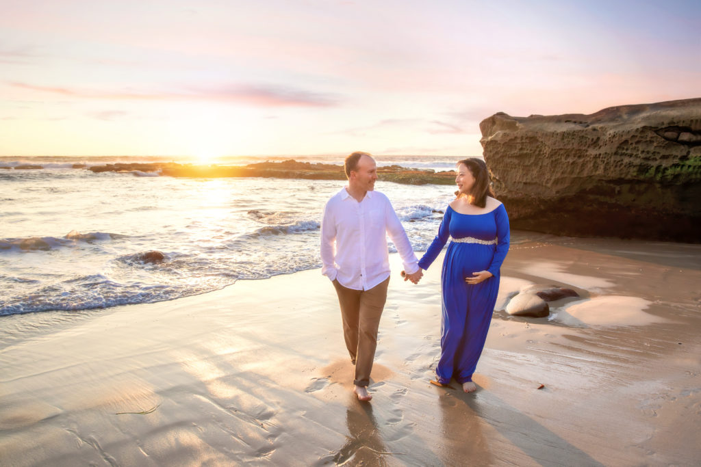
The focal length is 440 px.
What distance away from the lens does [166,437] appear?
119 inches

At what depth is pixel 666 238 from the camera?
9281 mm

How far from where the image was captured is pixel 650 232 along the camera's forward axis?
9.46m

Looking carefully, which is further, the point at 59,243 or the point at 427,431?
the point at 59,243

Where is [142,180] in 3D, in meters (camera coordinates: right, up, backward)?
(-12.68, 3.25, -26.83)

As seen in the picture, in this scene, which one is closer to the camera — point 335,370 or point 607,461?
point 607,461

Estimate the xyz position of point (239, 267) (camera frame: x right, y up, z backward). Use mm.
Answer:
(-2027, -615, -8086)

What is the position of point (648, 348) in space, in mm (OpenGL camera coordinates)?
(2870, -1107, -4246)

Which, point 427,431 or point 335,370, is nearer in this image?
point 427,431

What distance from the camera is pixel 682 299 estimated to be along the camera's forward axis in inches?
221

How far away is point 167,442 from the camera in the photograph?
2.98 metres

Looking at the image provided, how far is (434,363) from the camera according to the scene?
420 centimetres

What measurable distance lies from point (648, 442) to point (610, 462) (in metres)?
0.36

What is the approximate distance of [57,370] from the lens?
4.06 m

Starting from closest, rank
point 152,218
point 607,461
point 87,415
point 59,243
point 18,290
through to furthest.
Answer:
point 607,461, point 87,415, point 18,290, point 59,243, point 152,218

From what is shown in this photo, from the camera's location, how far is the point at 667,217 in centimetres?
914

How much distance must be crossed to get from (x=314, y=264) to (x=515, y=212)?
559 centimetres

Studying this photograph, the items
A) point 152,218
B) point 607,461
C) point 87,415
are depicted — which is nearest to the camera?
point 607,461

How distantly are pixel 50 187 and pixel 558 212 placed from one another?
69.5ft

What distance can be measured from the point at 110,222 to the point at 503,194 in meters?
10.4

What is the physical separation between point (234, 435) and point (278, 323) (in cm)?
228

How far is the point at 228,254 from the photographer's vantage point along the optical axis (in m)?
9.05

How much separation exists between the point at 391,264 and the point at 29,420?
6.16m
